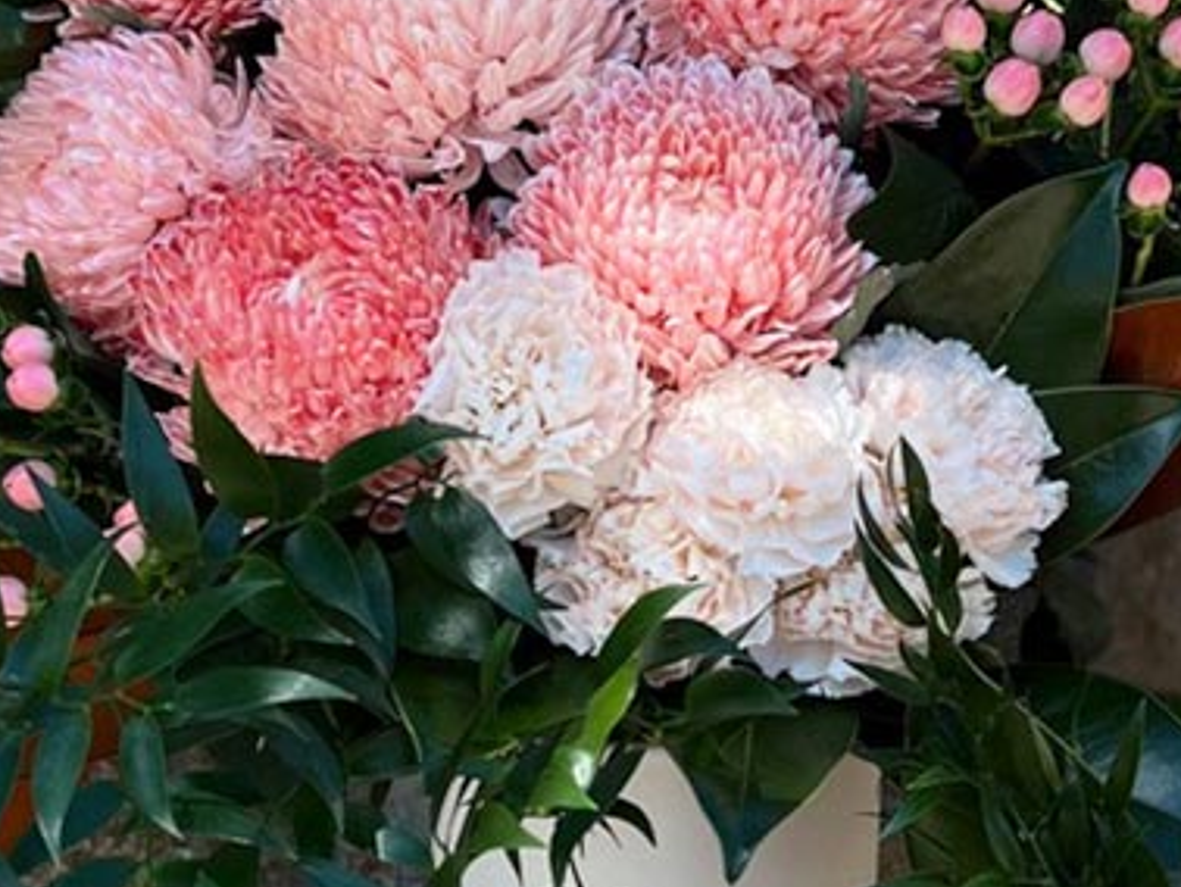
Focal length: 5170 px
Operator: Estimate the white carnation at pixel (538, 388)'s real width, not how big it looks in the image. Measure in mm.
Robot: 60
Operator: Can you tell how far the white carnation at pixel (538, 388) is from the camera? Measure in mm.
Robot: 1173
